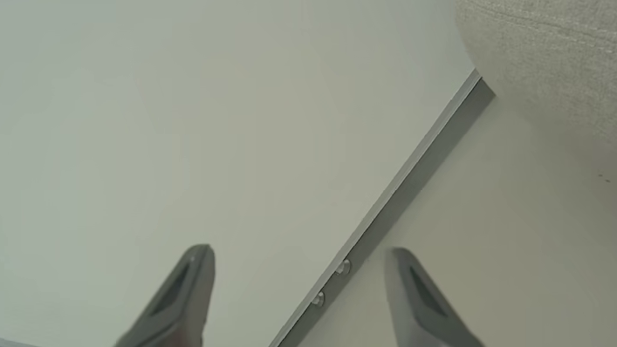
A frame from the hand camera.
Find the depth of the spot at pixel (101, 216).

66.0 cm

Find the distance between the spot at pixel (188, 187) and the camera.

66.7 cm

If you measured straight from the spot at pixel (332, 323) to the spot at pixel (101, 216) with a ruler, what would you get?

48.1 cm

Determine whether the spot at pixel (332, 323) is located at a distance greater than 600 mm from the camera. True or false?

true

